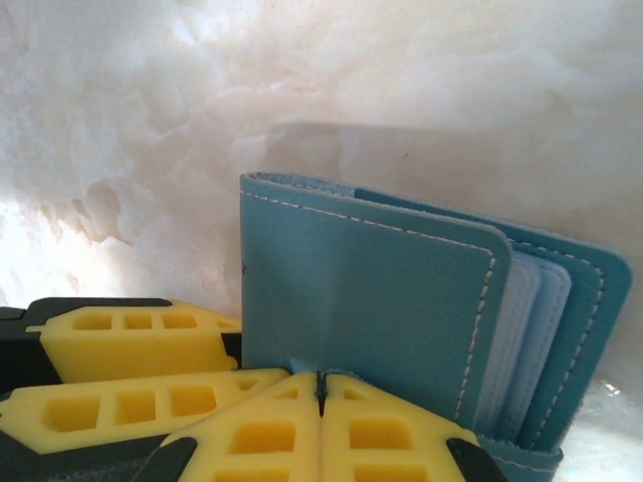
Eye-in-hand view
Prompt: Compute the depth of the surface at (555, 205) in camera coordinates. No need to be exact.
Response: 0.08 meters

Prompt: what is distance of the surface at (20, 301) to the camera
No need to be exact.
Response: 0.26 meters

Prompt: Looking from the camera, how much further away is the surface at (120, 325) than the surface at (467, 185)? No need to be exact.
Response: 0.03 meters

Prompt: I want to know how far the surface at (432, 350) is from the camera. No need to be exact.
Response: 0.08 meters

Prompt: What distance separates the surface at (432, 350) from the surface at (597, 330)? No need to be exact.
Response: 0.03 meters

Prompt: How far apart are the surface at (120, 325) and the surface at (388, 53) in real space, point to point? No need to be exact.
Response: 0.10 meters

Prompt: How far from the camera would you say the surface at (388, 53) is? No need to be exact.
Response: 0.09 meters

